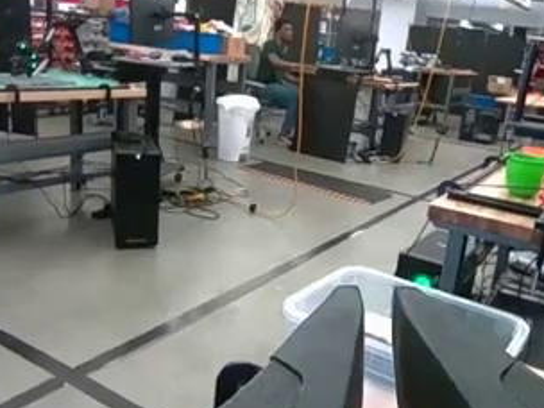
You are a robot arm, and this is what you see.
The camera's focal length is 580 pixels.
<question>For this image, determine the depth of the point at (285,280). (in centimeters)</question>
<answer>Roughly 333.4 cm</answer>
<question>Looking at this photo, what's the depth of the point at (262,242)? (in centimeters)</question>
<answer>Roughly 388.9 cm</answer>
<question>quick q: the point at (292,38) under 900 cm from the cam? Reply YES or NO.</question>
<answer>YES</answer>
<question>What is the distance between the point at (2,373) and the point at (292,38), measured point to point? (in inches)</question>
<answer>Roughly 187.0 in</answer>
